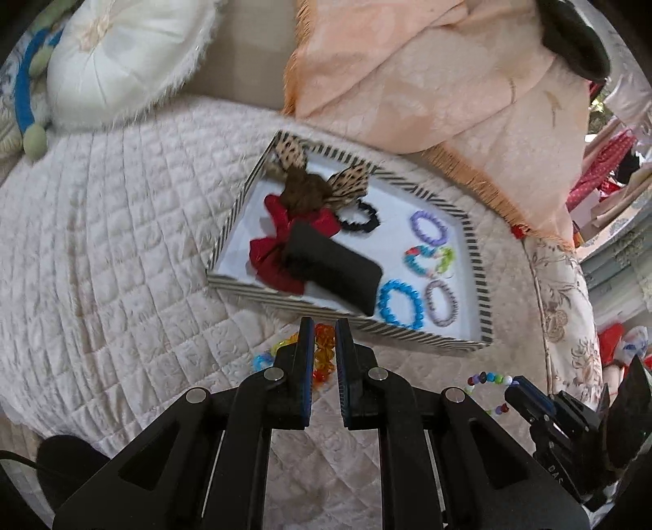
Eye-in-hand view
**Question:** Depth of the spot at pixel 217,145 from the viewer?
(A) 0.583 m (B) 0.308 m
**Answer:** (B)

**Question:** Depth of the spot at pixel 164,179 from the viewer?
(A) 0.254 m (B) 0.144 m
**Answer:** (A)

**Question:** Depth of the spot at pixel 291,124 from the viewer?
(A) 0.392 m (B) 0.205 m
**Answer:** (A)

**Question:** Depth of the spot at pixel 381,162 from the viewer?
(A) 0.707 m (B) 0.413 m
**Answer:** (B)

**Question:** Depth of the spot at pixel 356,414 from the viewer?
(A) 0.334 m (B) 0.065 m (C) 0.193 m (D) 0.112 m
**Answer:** (B)

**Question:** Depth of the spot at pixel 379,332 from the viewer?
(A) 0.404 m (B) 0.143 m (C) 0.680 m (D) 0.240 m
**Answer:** (D)

